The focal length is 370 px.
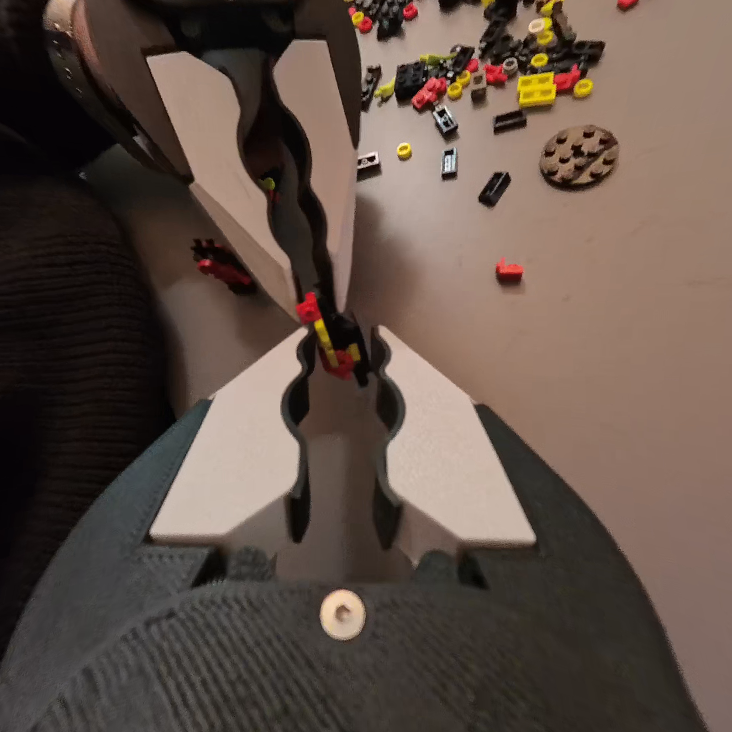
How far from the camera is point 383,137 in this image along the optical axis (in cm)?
21.4

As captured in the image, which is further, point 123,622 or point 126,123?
point 126,123

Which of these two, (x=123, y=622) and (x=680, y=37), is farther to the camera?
(x=680, y=37)

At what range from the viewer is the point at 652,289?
0.520 feet

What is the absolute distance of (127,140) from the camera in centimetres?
20.6

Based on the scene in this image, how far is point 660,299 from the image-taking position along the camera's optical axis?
0.514ft

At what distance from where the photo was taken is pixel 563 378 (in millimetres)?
160

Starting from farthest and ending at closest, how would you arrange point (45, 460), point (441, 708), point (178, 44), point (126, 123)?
point (126, 123) → point (45, 460) → point (178, 44) → point (441, 708)

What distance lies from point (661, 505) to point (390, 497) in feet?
0.413

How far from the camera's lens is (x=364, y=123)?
220 millimetres

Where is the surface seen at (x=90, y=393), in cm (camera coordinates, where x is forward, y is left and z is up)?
(17.8, 13.9, -1.4)

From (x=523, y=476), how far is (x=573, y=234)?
0.141 metres

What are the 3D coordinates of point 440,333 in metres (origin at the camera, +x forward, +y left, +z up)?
(0.178, -0.035, 0.016)

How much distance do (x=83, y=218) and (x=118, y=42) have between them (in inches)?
4.88

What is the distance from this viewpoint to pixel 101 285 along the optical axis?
0.194m

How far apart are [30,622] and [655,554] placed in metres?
0.177

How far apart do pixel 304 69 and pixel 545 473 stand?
156 mm

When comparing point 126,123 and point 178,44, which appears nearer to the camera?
point 178,44

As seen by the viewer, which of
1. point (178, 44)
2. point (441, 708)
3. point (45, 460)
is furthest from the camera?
point (45, 460)

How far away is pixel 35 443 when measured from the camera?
0.160m

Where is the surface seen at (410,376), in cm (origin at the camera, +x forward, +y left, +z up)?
(10.5, -1.2, -0.3)

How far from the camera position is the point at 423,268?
0.189m

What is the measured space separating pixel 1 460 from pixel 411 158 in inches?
9.68
